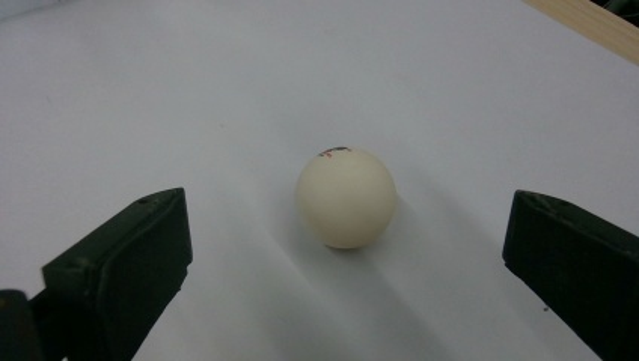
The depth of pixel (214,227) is 5 in.
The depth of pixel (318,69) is 7 in.
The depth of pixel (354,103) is 7 in.
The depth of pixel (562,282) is 3 in.
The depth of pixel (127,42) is 8 in.
